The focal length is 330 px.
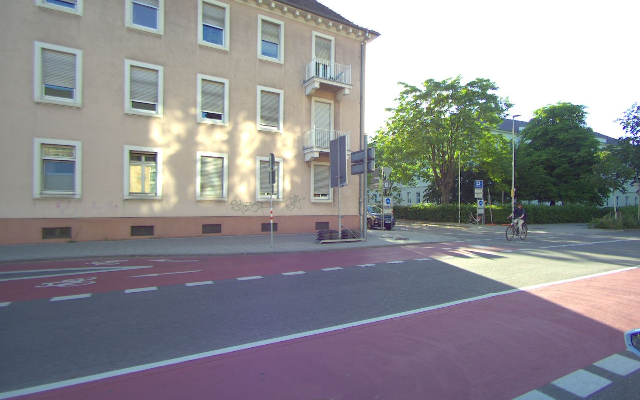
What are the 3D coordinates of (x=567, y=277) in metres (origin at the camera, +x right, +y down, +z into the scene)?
(4.80, 1.41, 6.43)

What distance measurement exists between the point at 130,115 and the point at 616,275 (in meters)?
16.3

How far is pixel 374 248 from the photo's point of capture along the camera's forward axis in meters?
10.9

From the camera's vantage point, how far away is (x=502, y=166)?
29317 mm

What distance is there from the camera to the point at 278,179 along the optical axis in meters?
16.8

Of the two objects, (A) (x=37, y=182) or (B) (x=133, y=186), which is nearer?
(A) (x=37, y=182)

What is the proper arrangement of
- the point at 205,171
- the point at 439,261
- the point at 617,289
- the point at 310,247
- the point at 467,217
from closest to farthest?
1. the point at 617,289
2. the point at 439,261
3. the point at 310,247
4. the point at 205,171
5. the point at 467,217

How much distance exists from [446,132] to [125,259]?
30431 mm

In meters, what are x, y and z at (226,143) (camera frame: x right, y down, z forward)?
(-4.52, -2.69, 15.49)

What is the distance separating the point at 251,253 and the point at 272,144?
825 cm

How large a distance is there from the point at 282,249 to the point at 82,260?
5.41m

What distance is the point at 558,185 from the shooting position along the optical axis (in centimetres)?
3586

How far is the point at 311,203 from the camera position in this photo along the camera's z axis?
701 inches

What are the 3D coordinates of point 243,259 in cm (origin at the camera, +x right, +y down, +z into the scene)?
(-210, 145, 870)

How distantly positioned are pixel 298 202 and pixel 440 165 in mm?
20582

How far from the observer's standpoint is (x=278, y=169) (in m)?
16.8

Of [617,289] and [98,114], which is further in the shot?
[98,114]

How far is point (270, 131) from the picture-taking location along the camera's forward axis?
16.6m

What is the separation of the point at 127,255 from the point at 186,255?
174cm

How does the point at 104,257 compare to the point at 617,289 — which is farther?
the point at 104,257

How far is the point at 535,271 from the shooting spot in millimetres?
7068

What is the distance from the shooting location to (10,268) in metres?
7.32

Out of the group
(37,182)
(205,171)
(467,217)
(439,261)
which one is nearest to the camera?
(439,261)
